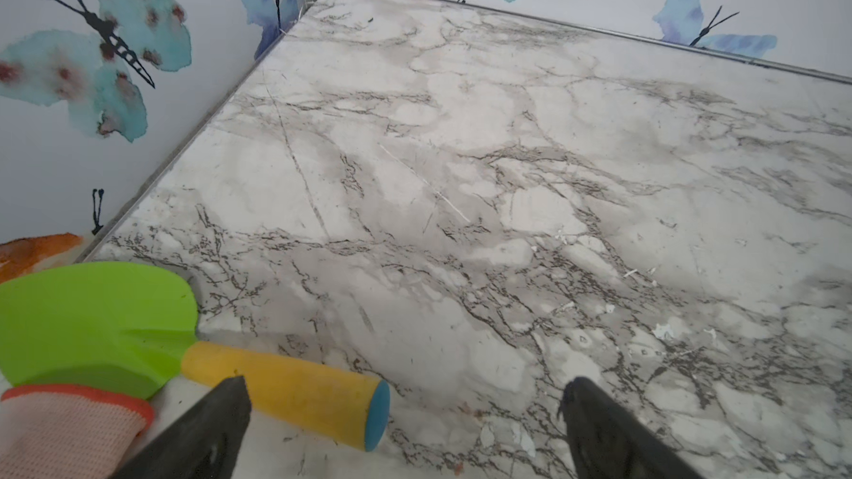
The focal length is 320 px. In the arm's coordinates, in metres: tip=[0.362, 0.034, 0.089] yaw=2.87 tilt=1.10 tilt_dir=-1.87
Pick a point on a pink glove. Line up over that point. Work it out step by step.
Pink glove: at (59, 433)
Going straight down, the gripper lands at: (393, 413)
Gap right in the image ≈ -0.147 m
Gap up in the image ≈ -0.007 m
Image right, in the arm's axes = (cos(yaw), sin(yaw)) = (cos(2.87), sin(2.87)) = (-0.963, 0.268)
Image up, in the arm's axes = (-sin(yaw), cos(yaw)) = (-0.268, -0.963)
Move = gap right · image right + gap up · image up = -0.147 · (-0.963, 0.268) + (-0.007) · (-0.268, -0.963) = (0.143, -0.033) m
Goal = tip + move = (0.362, 0.034) + (0.143, -0.033) = (0.505, 0.001) m
Distance to move = √(0.143² + (-0.033)²) = 0.147 m
Already lined up (within 0.02 m)? 0.147 ≥ 0.02, so no
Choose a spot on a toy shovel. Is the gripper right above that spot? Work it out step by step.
Toy shovel: at (94, 324)
Going straight down, the gripper lands at: (393, 413)
Gap right in the image ≈ -0.161 m
Gap up in the image ≈ 0.039 m
Image right, in the arm's axes = (cos(yaw), sin(yaw)) = (cos(2.87), sin(2.87)) = (-0.963, 0.268)
Image up, in the arm's axes = (-sin(yaw), cos(yaw)) = (-0.268, -0.963)
Move = gap right · image right + gap up · image up = -0.161 · (-0.963, 0.268) + 0.039 · (-0.268, -0.963) = (0.145, -0.081) m
Goal = tip + move = (0.362, 0.034) + (0.145, -0.081) = (0.507, -0.047) m
Distance to move = √(0.145² + (-0.081)²) = 0.166 m
Lined up (within 0.02 m)? 0.166 ≥ 0.02, so no
